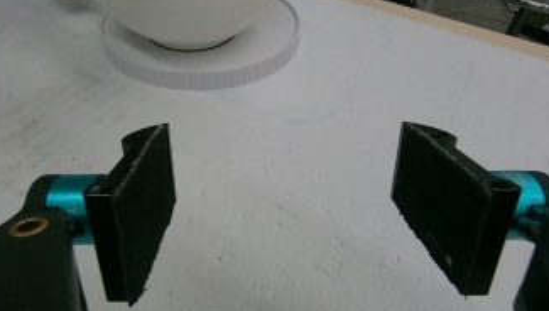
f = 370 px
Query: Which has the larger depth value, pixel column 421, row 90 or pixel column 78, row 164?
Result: Pixel column 421, row 90.
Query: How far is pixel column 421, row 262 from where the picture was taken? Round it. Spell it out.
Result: Eighteen centimetres.
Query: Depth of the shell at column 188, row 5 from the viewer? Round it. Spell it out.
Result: Twenty-three centimetres.
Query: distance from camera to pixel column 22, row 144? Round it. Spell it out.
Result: Twenty-two centimetres.
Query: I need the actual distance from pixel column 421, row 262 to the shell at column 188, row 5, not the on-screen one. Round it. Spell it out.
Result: Twenty centimetres.
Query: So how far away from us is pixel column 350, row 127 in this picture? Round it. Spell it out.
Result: Twenty-five centimetres.
